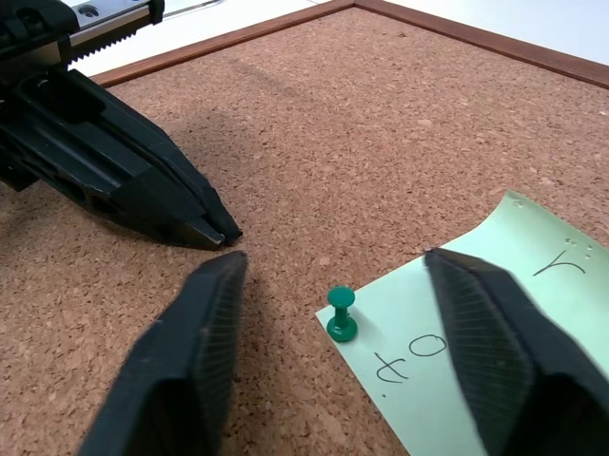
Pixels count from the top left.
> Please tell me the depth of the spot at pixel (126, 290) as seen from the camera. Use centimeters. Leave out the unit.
11.2
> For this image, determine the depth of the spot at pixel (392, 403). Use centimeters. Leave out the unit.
8.5
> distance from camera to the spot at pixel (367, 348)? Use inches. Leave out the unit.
3.7
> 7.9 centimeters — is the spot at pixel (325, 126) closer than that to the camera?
No
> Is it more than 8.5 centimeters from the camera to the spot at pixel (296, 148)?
Yes
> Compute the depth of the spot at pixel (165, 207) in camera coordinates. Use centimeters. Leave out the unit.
10.9
